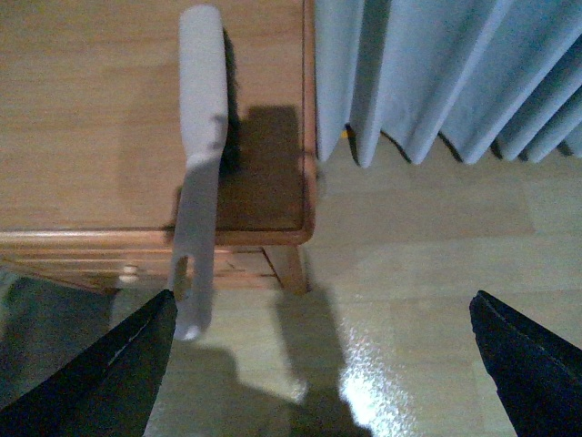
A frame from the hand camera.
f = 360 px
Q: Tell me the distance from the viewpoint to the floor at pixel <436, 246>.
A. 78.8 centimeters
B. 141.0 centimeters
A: A. 78.8 centimeters
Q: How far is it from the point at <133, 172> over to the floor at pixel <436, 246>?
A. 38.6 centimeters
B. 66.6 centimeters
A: B. 66.6 centimeters
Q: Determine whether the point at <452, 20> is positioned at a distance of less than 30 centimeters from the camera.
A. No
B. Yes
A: A. No
